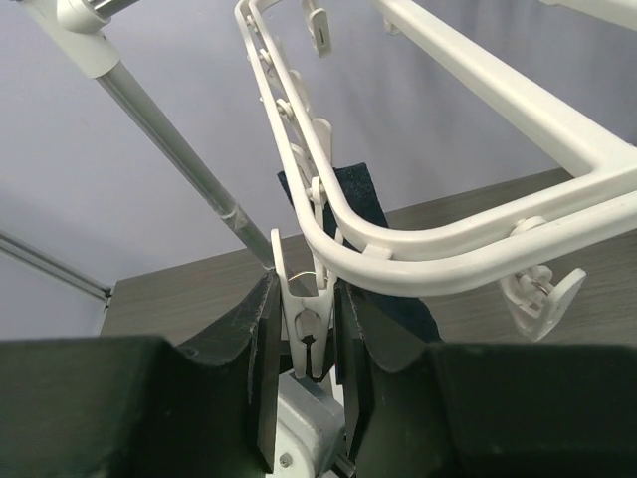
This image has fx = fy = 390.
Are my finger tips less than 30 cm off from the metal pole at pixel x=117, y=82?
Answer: yes
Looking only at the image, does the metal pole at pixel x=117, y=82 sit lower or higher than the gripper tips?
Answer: higher
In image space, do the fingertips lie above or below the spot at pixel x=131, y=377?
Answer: above
